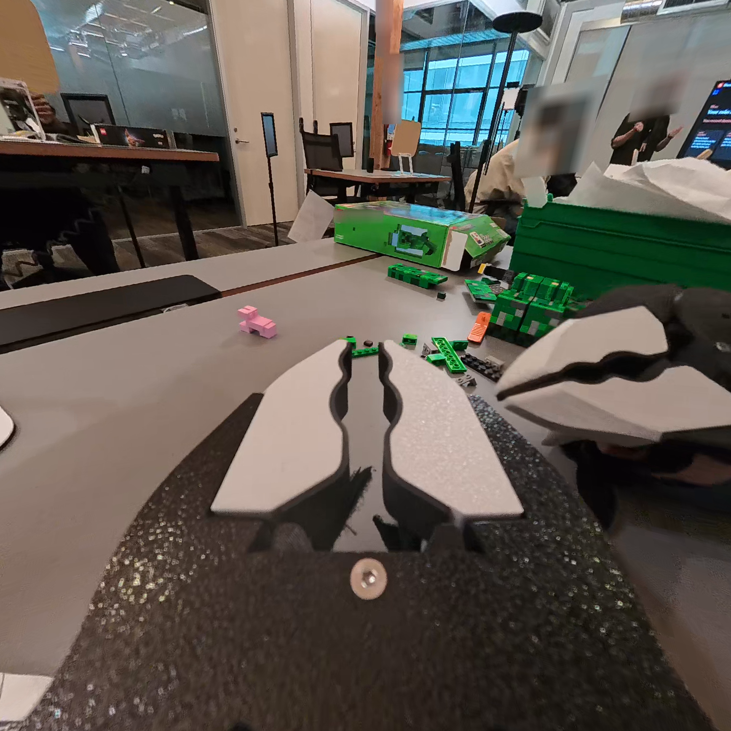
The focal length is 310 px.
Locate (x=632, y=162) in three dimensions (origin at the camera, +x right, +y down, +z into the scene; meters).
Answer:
(2.601, -1.975, 2.987)

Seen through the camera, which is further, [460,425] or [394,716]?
[460,425]

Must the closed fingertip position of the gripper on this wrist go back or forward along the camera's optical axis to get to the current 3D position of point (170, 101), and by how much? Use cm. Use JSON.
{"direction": "forward", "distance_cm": 279.3}

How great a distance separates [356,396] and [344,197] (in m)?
2.679

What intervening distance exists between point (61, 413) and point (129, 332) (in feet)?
0.404

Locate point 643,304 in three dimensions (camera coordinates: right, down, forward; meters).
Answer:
(0.139, -0.030, 0.153)

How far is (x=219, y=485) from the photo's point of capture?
6.8 centimetres

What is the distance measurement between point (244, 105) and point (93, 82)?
1.375m

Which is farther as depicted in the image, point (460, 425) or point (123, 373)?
point (123, 373)

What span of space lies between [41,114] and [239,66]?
2730 millimetres

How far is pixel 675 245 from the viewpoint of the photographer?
400mm

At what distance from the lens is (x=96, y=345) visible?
29.7 centimetres

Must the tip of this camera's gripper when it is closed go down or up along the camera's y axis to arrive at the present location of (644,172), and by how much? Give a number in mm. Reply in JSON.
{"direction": "up", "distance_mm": 217}

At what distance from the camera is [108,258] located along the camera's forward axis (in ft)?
5.400

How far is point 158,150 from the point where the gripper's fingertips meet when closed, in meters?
1.647

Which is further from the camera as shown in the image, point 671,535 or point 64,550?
point 671,535

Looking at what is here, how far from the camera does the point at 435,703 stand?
0.038 m

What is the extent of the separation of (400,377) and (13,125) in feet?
7.082

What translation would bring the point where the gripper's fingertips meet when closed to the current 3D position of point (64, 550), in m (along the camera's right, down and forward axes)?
(-0.148, 0.100, 0.006)

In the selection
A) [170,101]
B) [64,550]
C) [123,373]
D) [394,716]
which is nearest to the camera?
[394,716]

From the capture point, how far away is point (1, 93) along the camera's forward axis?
121.3cm

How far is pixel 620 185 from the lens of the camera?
39.1 cm

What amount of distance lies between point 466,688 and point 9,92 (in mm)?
2200

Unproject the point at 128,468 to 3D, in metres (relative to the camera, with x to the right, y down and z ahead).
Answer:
(-0.146, 0.064, 0.189)

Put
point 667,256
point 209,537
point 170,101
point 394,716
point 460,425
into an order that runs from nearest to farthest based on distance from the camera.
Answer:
point 394,716
point 209,537
point 460,425
point 667,256
point 170,101

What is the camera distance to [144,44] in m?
2.656

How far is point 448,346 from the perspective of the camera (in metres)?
0.335
